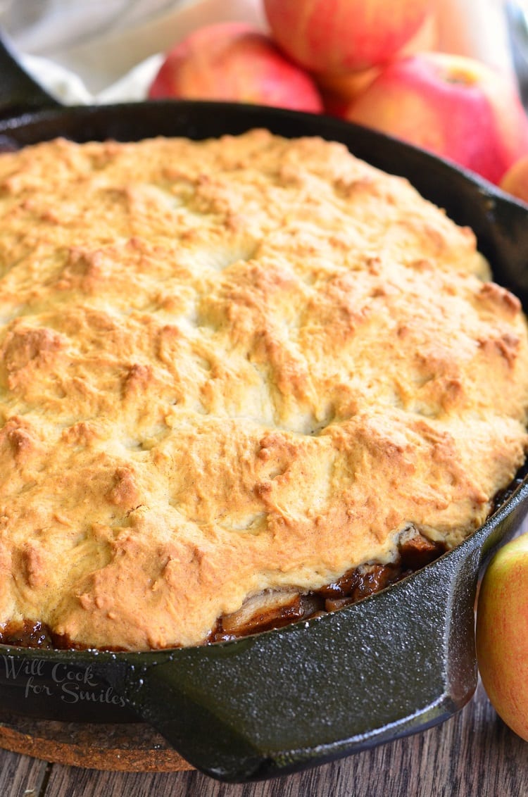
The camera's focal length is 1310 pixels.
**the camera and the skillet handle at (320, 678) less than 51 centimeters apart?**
Yes.

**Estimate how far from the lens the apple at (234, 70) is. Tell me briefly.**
Maybe 66.7 centimeters.

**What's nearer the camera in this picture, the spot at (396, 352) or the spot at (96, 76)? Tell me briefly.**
That's the spot at (396, 352).

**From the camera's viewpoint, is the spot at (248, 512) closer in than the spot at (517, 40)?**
Yes.

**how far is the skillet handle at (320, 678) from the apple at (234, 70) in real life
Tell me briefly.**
About 36.9 centimeters, straight-line.

